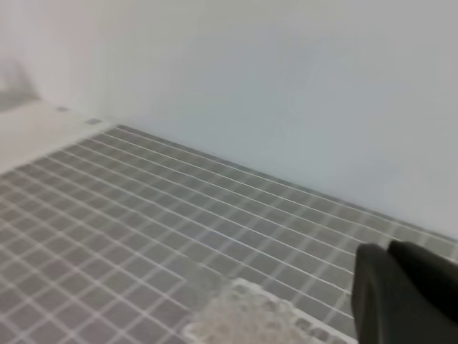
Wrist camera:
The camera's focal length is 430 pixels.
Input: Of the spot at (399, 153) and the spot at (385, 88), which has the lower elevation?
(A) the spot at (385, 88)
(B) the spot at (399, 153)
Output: B
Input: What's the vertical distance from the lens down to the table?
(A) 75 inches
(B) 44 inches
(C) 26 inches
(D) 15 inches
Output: D
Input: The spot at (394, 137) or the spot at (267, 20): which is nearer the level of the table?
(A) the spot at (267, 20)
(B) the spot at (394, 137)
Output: B
